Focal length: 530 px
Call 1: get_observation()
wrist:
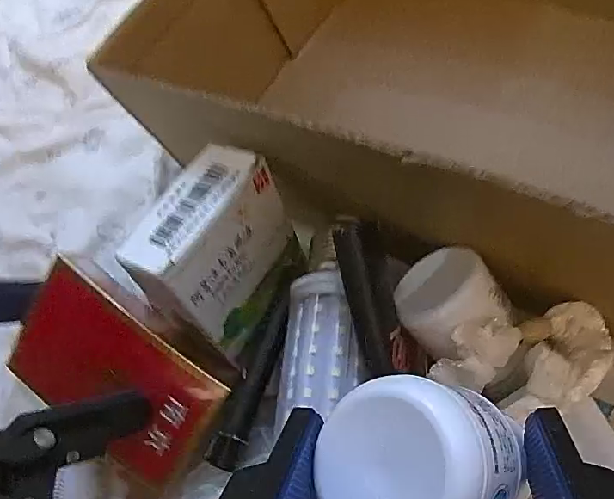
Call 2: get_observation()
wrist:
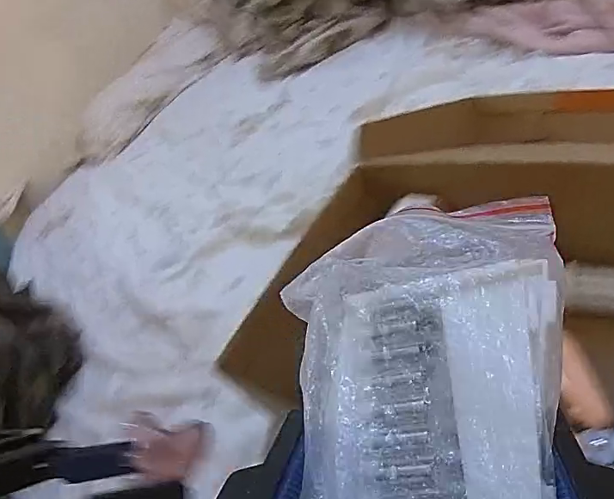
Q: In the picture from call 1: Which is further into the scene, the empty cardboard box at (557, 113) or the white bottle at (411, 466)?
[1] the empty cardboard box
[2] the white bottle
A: 1
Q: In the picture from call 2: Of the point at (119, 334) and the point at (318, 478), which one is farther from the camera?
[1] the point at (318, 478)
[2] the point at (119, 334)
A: 2
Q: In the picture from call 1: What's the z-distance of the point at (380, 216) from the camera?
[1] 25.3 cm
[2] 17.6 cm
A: 2
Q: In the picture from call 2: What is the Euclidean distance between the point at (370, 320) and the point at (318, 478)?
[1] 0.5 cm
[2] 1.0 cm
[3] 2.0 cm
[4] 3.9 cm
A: 4
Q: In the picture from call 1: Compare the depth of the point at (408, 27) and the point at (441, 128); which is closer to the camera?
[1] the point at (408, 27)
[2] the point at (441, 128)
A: 2
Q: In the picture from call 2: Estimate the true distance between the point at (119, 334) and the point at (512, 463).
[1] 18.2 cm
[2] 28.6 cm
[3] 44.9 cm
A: 3
